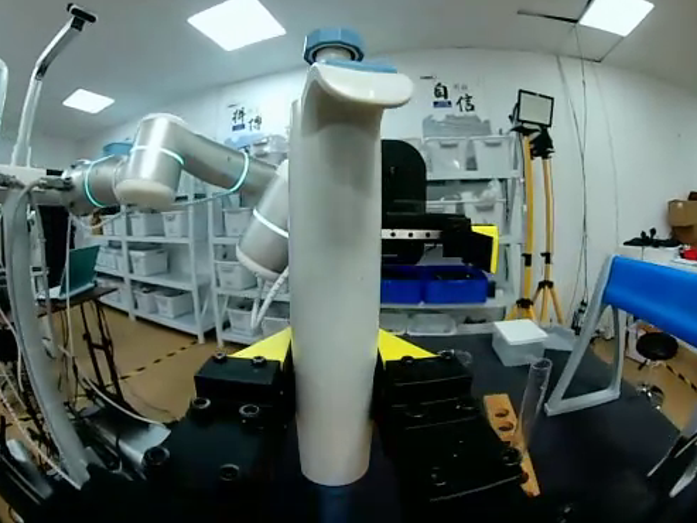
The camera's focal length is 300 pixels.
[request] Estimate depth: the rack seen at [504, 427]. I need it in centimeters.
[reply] 28.5 cm
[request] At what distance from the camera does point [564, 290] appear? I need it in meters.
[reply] 2.131 m
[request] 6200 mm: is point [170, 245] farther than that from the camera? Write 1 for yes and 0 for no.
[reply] 0
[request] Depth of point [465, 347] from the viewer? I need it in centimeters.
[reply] 71.0 cm
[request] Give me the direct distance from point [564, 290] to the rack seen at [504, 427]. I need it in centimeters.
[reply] 252.7 cm
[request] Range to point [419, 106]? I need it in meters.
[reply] 2.238 m
